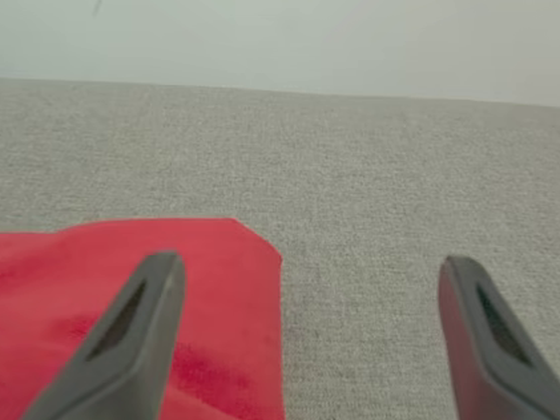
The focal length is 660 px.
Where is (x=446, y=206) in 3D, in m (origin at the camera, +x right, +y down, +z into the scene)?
(0.083, -0.002, 0.325)

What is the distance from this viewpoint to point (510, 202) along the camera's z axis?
0.336 metres

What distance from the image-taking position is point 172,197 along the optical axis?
31.4 centimetres

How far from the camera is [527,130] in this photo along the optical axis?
0.414 metres

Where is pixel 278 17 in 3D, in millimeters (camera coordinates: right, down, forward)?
(-2, -187, 629)

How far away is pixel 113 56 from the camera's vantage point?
0.649m

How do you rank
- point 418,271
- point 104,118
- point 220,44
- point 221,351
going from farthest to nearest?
point 220,44
point 104,118
point 418,271
point 221,351

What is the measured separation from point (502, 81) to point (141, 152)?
456 millimetres

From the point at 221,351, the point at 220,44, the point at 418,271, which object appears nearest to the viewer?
the point at 221,351

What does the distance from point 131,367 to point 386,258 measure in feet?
0.693

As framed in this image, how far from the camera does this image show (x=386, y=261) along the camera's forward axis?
0.937 feet

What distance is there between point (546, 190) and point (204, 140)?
0.190 meters

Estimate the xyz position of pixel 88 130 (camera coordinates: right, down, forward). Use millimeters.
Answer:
(-107, -45, 372)

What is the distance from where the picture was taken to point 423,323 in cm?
25.5

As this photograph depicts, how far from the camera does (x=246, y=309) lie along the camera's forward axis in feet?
0.715

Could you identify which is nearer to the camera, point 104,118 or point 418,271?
point 418,271

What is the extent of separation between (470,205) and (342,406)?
0.148 m

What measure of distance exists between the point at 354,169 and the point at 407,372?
14.0cm

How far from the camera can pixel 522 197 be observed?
34.2cm

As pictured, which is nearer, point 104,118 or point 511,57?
point 104,118

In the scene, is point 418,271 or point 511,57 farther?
point 511,57

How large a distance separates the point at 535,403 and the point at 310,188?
257 mm

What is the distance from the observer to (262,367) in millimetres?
203
